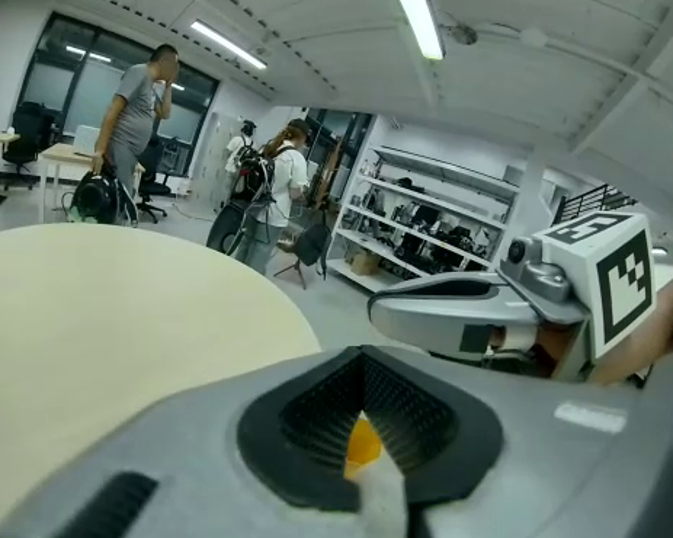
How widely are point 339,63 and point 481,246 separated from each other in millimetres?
3155

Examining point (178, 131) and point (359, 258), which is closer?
point (359, 258)

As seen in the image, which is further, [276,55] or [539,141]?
[276,55]

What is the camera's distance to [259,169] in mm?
1368

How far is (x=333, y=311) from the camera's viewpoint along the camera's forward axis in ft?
7.146

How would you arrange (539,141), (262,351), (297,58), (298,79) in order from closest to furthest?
(262,351), (539,141), (297,58), (298,79)

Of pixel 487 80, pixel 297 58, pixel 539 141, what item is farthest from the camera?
pixel 297 58

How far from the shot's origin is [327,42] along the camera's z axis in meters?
1.948

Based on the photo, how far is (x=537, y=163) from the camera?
1880 millimetres

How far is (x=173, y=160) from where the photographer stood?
146.56 inches

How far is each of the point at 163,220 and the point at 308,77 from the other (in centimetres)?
322.1

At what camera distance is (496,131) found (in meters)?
2.121

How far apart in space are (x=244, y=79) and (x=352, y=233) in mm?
4152

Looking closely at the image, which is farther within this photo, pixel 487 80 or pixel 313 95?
pixel 313 95

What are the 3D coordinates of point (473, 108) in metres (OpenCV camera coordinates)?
(1.816, -2.134, 2.155)

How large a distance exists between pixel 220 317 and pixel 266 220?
118.2cm

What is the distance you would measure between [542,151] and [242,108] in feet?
18.483

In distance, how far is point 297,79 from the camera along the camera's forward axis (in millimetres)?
3191

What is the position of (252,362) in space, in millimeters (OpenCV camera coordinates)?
(-168, 188, 418)

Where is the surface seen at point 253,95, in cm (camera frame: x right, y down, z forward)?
(-199.4, -390.2, 401.1)

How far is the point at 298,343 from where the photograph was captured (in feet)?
1.704

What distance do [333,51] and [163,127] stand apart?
359.0 cm

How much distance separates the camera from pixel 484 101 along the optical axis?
1.891 m
